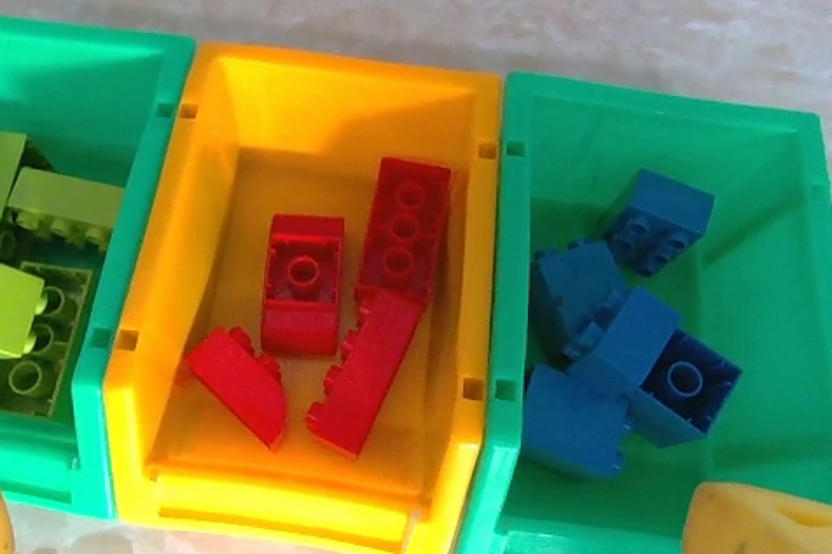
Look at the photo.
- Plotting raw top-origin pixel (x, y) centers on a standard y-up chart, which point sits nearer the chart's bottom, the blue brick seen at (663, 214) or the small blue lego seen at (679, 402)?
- The blue brick
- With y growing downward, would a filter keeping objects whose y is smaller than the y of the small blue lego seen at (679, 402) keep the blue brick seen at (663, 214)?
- Yes
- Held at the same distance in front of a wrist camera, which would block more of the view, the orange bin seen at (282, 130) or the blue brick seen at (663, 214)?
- The orange bin
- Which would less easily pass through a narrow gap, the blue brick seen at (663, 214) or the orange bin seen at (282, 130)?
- The orange bin
